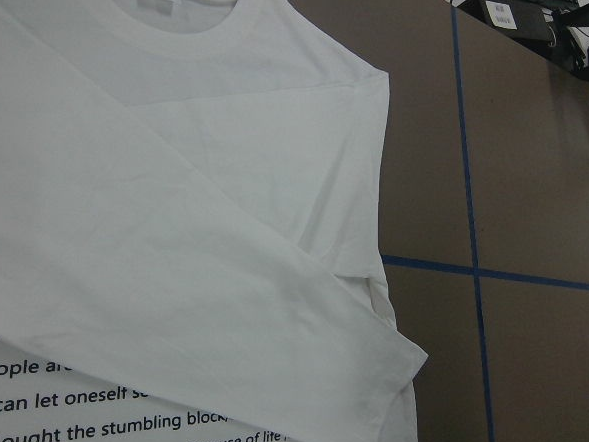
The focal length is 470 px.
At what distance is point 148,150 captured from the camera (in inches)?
15.12

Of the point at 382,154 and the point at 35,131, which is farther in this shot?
the point at 382,154

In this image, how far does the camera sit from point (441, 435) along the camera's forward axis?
49.4 centimetres

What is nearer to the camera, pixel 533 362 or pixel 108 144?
pixel 108 144

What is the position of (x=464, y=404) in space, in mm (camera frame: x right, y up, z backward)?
(191, -207, -523)

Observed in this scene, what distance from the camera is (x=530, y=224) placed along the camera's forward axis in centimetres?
68.3

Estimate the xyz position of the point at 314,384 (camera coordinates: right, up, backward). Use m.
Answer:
(0.018, -0.147, -0.417)

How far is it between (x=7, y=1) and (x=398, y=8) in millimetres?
466

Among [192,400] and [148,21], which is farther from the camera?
[148,21]

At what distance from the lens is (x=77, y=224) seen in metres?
0.340

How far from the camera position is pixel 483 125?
0.673 meters

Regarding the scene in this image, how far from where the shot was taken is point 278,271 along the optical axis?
418 millimetres

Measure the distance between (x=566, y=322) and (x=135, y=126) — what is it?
64.7 cm

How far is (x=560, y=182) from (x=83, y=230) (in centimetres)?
72.6

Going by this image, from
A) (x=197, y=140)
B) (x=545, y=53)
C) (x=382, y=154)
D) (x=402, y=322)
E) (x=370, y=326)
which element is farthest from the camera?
(x=545, y=53)

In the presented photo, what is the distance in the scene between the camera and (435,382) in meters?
0.507

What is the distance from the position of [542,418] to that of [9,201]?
0.645 meters

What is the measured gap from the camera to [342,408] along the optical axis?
1.404 feet

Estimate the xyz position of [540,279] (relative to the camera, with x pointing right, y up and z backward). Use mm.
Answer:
(352, -84, -667)

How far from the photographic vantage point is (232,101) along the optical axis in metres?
0.441

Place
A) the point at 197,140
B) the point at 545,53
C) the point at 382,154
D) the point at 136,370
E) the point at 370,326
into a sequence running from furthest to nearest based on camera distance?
1. the point at 545,53
2. the point at 382,154
3. the point at 370,326
4. the point at 197,140
5. the point at 136,370

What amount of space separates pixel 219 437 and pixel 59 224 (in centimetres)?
20.3

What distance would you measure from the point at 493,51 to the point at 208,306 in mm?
624
